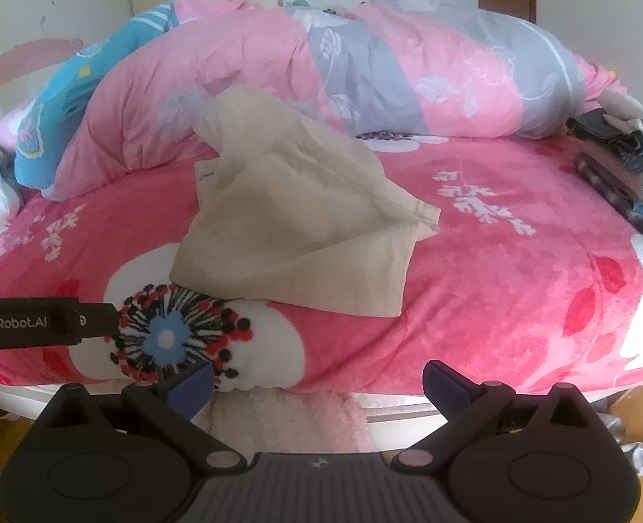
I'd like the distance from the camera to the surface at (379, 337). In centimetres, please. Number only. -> 25
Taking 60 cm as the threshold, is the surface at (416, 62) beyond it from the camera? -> No.
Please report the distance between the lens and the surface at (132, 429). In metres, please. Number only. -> 0.07
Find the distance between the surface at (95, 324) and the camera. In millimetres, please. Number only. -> 169
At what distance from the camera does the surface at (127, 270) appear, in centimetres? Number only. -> 30
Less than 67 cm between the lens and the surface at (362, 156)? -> Yes.
